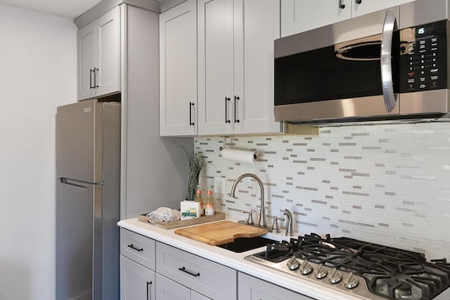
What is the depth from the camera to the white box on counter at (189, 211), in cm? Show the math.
Edges: (180, 210), (200, 210)
True size parallel to the image plane ≈ 13.5 cm
Apparent size = 200 - 180 = 20 px
Focal length ≈ 360 px
Distance from the camera = focal length × true size / apparent size = 360 × 13.5 / 20 = 243.0 cm
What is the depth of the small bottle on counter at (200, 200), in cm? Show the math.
Edges: (197, 185), (202, 216)
True size parallel to the image plane ≈ 21.8 cm
Apparent size = √((202 - 197)² + (216 - 185)²) = 31 px
Distance from the camera = focal length × true size / apparent size = 360 × 21.8 / 31 = 253.2 cm
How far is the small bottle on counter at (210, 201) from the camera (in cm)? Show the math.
Edges: (208, 186), (210, 216)
True size parallel to the image plane ≈ 20.1 cm
Apparent size = √((210 - 208)² + (216 - 186)²) = 30 px
Distance from the camera = focal length × true size / apparent size = 360 × 20.1 / 30 = 241.2 cm
